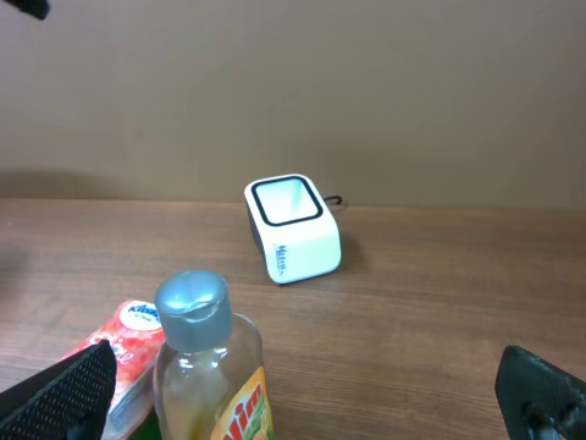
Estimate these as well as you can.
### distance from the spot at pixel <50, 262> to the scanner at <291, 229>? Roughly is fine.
roughly 14 inches

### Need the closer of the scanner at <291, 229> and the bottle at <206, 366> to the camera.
the bottle

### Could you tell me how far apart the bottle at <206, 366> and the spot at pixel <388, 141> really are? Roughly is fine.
roughly 19 inches

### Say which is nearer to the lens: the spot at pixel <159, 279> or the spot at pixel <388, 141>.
the spot at pixel <159, 279>

